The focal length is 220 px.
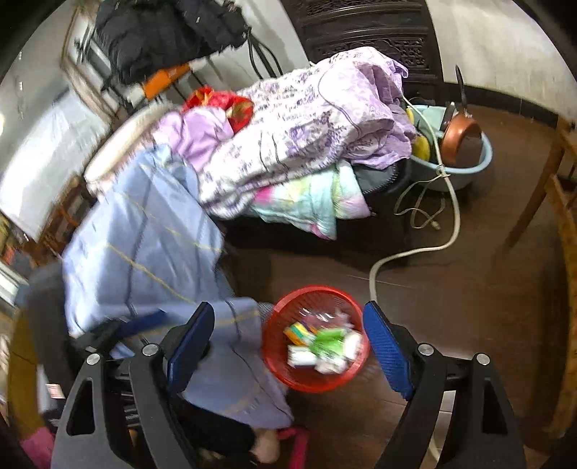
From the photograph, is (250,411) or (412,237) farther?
(412,237)

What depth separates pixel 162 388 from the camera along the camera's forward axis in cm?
5.4

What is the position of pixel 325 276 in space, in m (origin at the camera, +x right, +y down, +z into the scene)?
(0.101, 0.089, 0.631)

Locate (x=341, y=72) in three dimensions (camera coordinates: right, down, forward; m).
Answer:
(0.081, -0.270, 0.262)

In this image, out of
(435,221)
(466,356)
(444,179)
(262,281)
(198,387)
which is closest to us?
(198,387)

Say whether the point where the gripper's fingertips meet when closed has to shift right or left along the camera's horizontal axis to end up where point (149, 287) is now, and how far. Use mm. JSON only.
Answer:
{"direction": "left", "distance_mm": 223}

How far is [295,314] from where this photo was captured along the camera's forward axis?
481mm

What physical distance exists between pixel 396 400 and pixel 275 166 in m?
0.583

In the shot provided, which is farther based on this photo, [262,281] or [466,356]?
[262,281]

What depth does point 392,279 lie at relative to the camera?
1.784ft

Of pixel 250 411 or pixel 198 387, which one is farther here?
pixel 250 411

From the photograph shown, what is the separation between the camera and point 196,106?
0.830 meters

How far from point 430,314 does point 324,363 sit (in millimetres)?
294

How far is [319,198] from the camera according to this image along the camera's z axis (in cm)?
38.5

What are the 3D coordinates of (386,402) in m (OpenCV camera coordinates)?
(0.233, 0.376, 0.400)

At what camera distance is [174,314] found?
26.0 centimetres

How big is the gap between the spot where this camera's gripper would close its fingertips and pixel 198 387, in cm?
20.7

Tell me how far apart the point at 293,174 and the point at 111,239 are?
33.3cm

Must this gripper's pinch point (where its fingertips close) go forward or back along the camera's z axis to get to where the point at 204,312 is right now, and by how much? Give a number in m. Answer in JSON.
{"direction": "back", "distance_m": 0.031}

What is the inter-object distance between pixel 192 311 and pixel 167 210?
28.2cm

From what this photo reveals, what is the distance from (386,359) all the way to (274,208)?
40.5 centimetres

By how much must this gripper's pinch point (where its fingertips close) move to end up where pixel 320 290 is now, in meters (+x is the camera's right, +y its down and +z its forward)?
(0.058, 0.051, 0.300)

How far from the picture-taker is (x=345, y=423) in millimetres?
409

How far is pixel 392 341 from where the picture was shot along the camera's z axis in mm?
79

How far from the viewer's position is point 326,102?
0.278m

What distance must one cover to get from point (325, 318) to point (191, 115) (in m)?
0.733

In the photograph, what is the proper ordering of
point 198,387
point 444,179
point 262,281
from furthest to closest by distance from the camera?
point 262,281
point 444,179
point 198,387
